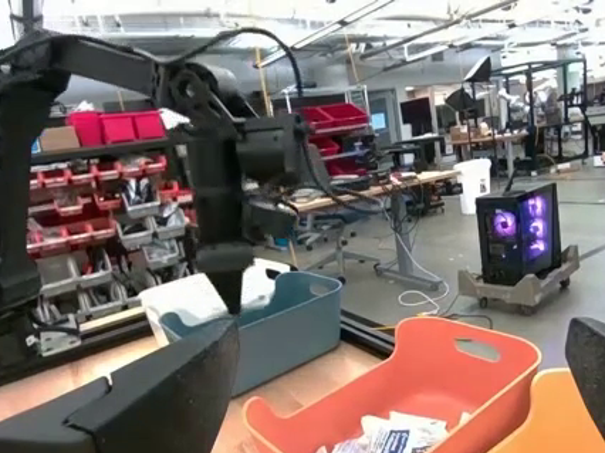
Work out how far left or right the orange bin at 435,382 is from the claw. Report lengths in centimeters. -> Right 6.4 centimeters.
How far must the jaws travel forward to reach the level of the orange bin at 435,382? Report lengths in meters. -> Approximately 0.275 meters.
